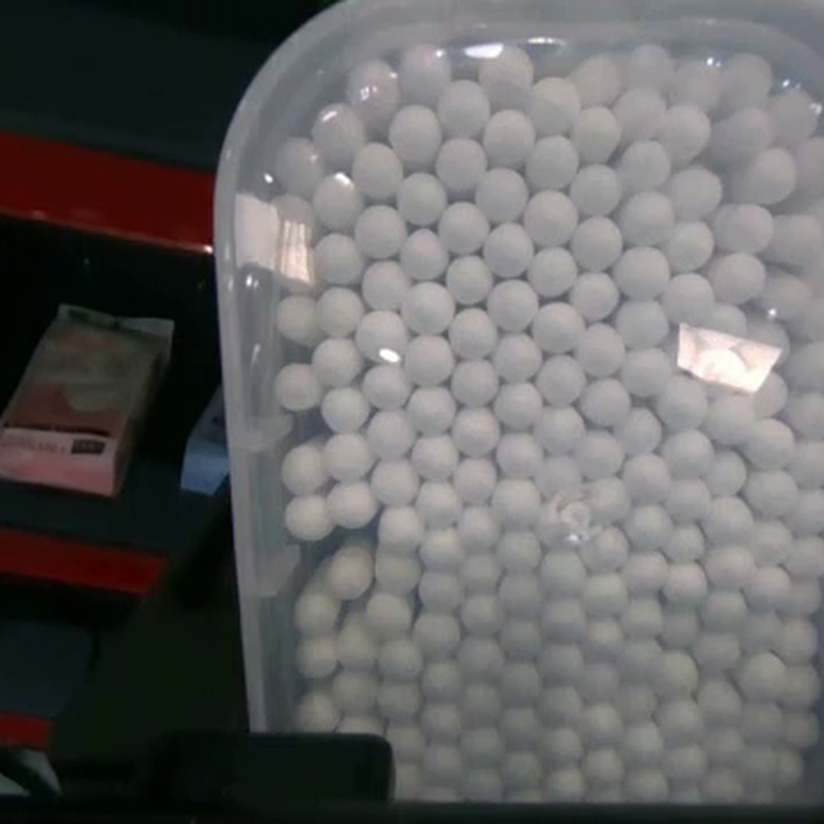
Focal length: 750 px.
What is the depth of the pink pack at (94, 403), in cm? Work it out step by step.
True size ≈ 12.3 cm
Endpoints: (23, 377), (141, 420)
Apparent size = √((141 − 23)² + (420 − 377)²) = 126 px
Distance = focal length × true size / apparent size = 750 × 12.3 / 126 = 73.2 cm
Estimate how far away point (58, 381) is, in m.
0.723
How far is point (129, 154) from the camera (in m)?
0.348
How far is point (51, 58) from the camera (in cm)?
38.3
